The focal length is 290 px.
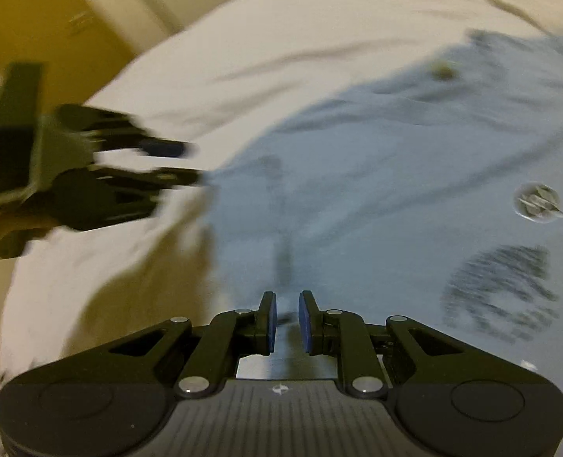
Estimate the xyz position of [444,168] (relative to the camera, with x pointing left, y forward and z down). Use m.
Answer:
(-0.134, 0.211, -0.050)

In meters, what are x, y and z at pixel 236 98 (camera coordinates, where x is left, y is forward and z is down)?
(0.063, 0.374, -0.180)

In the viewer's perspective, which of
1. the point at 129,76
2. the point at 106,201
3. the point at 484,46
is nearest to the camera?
the point at 106,201

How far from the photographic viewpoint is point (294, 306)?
0.211 meters

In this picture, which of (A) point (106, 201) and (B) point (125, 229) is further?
(B) point (125, 229)

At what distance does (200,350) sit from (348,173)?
0.212 meters

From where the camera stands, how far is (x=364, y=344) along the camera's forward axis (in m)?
0.073

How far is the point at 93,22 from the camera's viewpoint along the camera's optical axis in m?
1.194

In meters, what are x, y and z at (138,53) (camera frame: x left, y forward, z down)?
(0.939, 1.493, -1.149)

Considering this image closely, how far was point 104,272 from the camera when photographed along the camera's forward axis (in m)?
0.347

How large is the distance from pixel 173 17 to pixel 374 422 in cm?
199.8

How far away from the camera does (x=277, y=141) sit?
0.303 metres

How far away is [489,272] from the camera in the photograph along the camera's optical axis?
0.159 metres

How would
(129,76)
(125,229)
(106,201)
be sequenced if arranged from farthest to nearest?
(129,76) → (125,229) → (106,201)

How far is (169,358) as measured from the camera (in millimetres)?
68

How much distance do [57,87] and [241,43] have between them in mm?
1942

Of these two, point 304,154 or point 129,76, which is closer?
point 304,154

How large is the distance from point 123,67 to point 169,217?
1869 millimetres

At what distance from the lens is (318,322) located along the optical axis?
0.098 metres

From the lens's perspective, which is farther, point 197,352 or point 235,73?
point 235,73

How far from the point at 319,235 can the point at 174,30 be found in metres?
1.878

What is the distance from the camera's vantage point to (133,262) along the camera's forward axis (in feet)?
1.063

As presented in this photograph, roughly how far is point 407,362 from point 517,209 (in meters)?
0.185
